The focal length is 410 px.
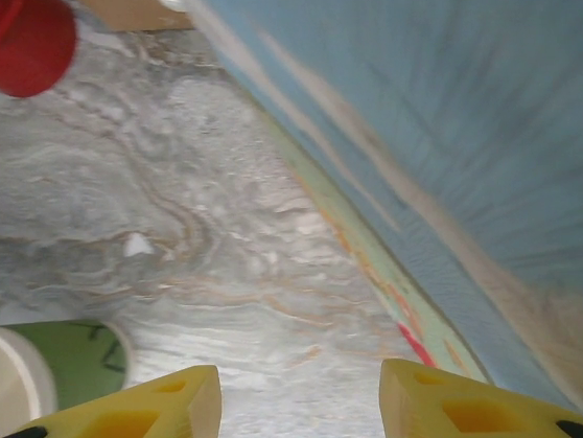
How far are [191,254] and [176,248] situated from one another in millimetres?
13

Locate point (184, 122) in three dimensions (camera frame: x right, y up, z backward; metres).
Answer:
(-0.081, 0.073, -0.310)

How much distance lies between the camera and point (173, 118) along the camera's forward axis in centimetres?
31.2

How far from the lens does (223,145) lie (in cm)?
30.4

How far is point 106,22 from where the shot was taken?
1.030 feet

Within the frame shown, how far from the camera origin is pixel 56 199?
32.3 cm

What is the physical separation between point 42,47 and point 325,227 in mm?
246

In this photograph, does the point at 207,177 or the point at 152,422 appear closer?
the point at 152,422

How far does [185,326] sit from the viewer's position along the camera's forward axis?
296mm

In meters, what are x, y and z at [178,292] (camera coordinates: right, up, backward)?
(-0.083, -0.054, -0.299)

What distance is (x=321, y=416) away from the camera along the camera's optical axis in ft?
0.90

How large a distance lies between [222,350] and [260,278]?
59 millimetres

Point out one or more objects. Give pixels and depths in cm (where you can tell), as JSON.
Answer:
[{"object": "paper bag", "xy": [461, 112]}, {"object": "red holder", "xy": [12, 28], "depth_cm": 27.5}]

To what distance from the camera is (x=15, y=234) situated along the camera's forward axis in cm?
32.6

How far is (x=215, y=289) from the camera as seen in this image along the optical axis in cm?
29.4

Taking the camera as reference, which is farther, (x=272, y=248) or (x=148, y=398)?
(x=272, y=248)

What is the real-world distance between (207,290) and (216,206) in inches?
2.41

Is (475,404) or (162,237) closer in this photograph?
(475,404)
